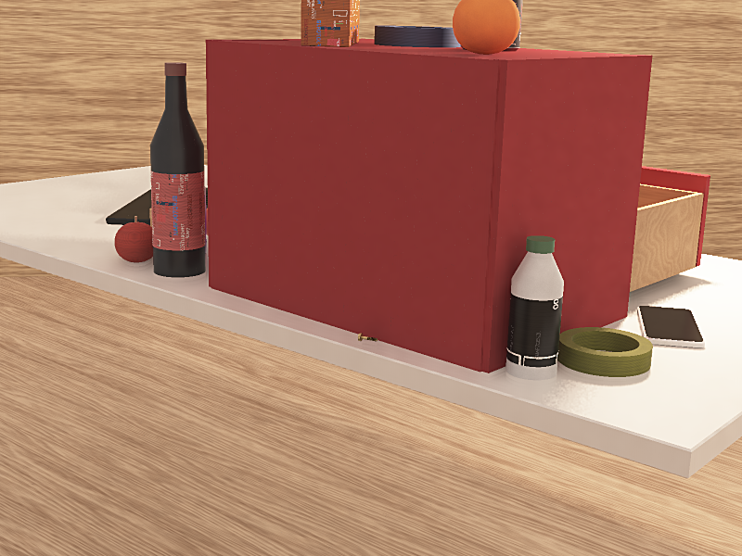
(1) Kindly provide the distance between the point at (462,544) and the bottle at (535,313). Answer in a sentence.
Solution: The real-world distance between the point at (462,544) and the bottle at (535,313) is approximately 1.06 m.
(2) what's the real distance the phone at (670,326) to the point at (214,197)
Answer in a sentence.
Solution: Between the phone at (670,326) and the point at (214,197), the distance is 0.62 m.
(3) Which has the lower depth value, the bottle at (535,313) or the point at (214,197)? Answer in a sentence.
Solution: The bottle at (535,313) and the point at (214,197) differ in depth, and the closer of them is the bottle at (535,313).
(4) Tell me the distance from the viewpoint to the phone at (670,326). Answer in a sentence.
Solution: From the lens, the phone at (670,326) is about 1.28 m away.
(5) What is the distance between the camera and the point at (427,216)? Answer in a sentence.
Solution: Seen from the camera, the point at (427,216) lies at a depth of 1.14 m.
(6) Estimate the distance from the camera to the point at (301,428). Answer in a sentence.
Solution: The range from the camera to the point at (301,428) is 2.56 m.
(7) Estimate the distance from the camera to the point at (343,472). Answer in a sentence.
Solution: The estimated depth of the point at (343,472) from the camera is 2.33 m.
